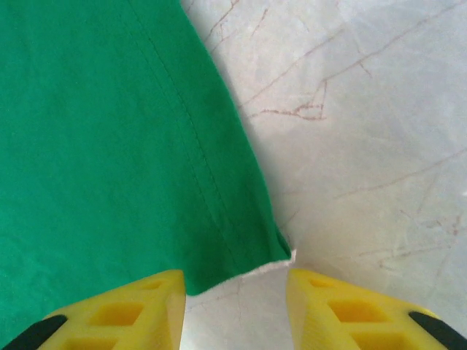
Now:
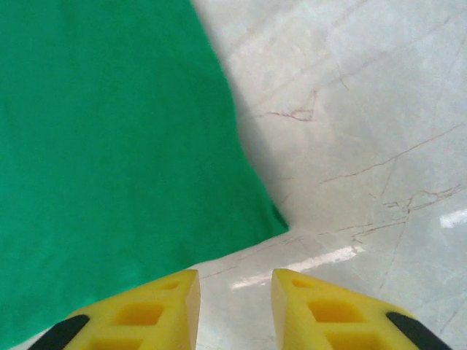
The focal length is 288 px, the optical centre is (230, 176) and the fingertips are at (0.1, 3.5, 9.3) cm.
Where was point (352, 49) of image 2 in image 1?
[376, 18]
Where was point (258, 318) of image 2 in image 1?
[266, 347]
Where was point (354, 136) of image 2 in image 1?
[379, 138]
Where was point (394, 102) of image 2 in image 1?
[436, 90]
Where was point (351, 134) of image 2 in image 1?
[375, 135]
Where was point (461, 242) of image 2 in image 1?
out of view
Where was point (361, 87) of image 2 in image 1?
[389, 72]
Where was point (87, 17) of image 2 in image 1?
out of view
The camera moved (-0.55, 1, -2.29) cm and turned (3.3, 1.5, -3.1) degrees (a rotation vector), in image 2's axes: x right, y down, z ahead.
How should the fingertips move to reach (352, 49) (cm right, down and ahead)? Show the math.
Same point in image 1: (376, 18)
Lens distortion: small
Corrected for the turn = (376, 18) rotated by (-3.3, -1.5, 3.1) degrees = (370, 48)
Parallax in x = 370 - 352 = 18 px
Pixels from centre = 370 - 230 = 140 px
Depth = (focal length · move right - pixels from centre · move ahead) / parallax = (288 · (-0.55) - 140 · (-2.29)) / 18 = (-158.4 - (-320.6)) / 18 = 162.2 / 18 = 9.0 cm
Right of the camera = (x - centre x) · depth / focal length = (352 - 230) · 9.0 / 288 = 3.8 cm
Down from the camera = (y - centre y) · depth / focal length = (49 - 176) · 9.0 / 288 = -4.0 cm
Offset = (right, down, depth) - fingertips = (3.8, -4.0, 9.0) - (0.1, 3.5, 9.3) = (3.7, -7.5, -0.3) cm
Is that point where the fingertips would close? no
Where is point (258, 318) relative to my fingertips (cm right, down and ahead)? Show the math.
Same point in image 1: (266, 347)
Lens distortion: small
Corrected for the turn = (266, 347) rotated by (-3.3, -1.5, 3.1) degrees = (249, 371)
Parallax in y = 371 - 318 = 53 px
Pixels from centre = 371 - 176 = 195 px
Depth = (focal length · move down - pixels from centre · move ahead) / parallax = (288 · 1 - 195 · (-2.29)) / 53 = (288 - (-446.55)) / 53 = 734.55 / 53 = 13.9 cm
Right of the camera = (x - centre x) · depth / focal length = (258 - 230) · 13.9 / 288 = 1.4 cm
Down from the camera = (y - centre y) · depth / focal length = (318 - 176) · 13.9 / 288 = 6.9 cm
Offset = (right, down, depth) - fingertips = (1.4, 6.9, 13.9) - (0.1, 3.5, 9.3) = (1.3, 3.4, 4.6) cm
Is that point where the fingertips would close? no
